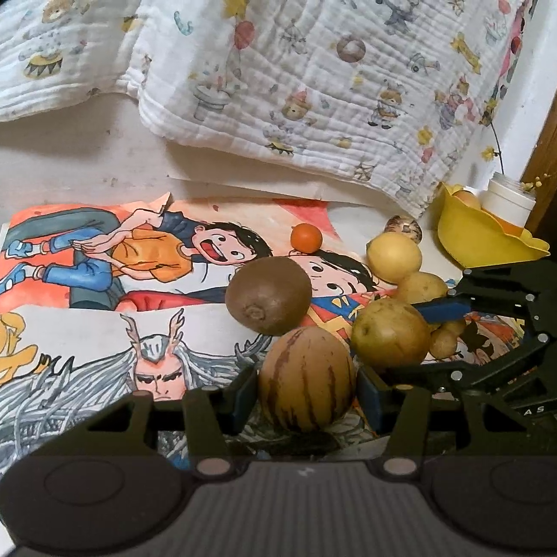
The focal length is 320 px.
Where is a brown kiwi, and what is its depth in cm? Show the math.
Location: (269, 292)
Edge pixels: (234, 274), (306, 313)
Apparent size = √((306 − 234)² + (313 − 274)²) = 82 px
Actual size ≈ 5.5 cm
Distance = focal length × actual size ÷ apparent size = 320 × 5.5 ÷ 82 = 21.5 cm
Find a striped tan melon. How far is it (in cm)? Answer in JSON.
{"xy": [307, 375], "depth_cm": 14.0}
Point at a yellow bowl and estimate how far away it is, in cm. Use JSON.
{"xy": [471, 235], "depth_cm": 41.1}
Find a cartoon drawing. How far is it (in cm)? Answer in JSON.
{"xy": [385, 113], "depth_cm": 32.7}
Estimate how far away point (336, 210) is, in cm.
42.7
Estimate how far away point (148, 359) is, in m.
0.169
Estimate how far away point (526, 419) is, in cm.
7.2
